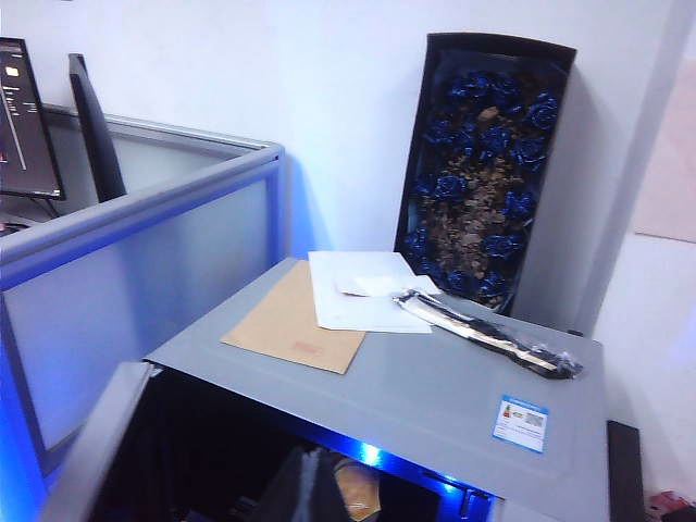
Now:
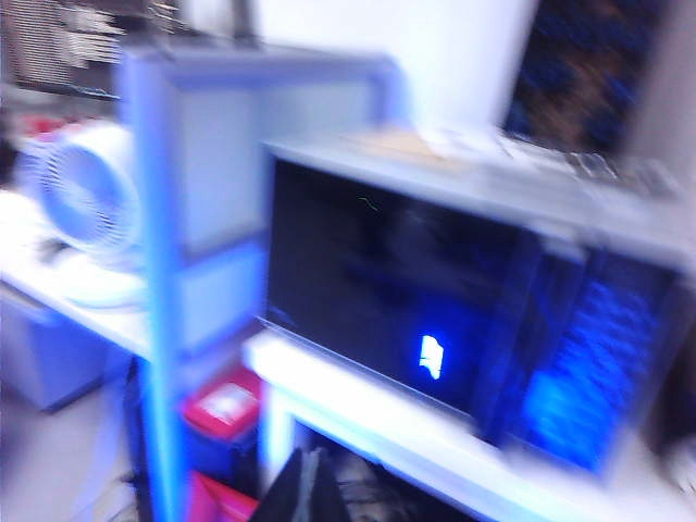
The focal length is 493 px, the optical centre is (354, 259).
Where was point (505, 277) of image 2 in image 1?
out of view
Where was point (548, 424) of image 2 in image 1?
out of view
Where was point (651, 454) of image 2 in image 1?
out of view
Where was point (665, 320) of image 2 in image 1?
out of view
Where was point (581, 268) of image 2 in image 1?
out of view
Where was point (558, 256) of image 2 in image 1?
out of view
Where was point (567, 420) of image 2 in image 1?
out of view
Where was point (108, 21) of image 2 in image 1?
out of view
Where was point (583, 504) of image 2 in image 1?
out of view
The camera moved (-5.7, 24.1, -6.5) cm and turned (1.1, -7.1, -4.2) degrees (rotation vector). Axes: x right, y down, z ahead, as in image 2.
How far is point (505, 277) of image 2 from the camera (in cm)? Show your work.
In image 1: out of view, so can't triangulate
Estimated depth: about 46.4 cm
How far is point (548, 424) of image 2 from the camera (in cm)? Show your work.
In image 1: out of view, so can't triangulate
Estimated depth: about 49.1 cm
